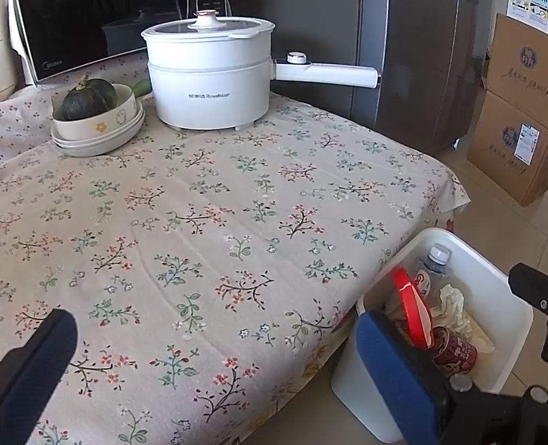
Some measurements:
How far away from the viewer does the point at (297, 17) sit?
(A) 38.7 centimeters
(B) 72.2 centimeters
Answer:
B
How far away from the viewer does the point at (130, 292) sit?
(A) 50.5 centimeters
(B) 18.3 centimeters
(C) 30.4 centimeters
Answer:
C
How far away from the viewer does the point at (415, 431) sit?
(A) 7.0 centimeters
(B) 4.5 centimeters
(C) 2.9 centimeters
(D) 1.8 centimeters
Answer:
A
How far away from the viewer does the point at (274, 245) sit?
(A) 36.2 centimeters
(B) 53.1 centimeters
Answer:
A
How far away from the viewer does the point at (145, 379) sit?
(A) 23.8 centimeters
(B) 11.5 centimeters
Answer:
A
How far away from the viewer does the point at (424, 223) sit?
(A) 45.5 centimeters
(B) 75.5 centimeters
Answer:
A
